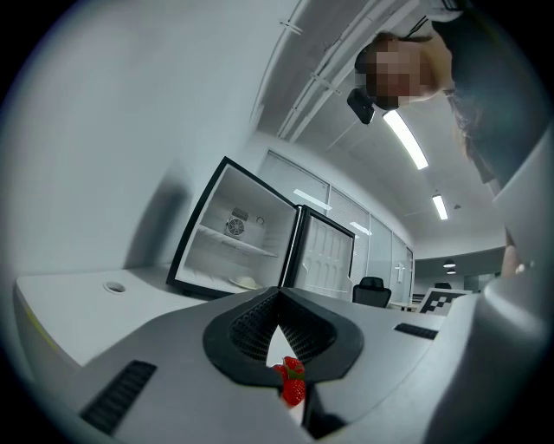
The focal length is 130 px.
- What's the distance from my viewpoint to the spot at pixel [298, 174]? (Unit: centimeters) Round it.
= 182
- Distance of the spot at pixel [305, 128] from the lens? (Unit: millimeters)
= 2123
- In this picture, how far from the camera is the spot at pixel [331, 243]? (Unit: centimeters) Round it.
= 65
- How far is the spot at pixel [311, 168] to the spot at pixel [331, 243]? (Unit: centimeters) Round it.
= 162
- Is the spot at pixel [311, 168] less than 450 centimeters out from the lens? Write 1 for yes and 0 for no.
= 1
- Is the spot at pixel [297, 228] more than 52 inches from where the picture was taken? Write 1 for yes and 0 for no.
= 0
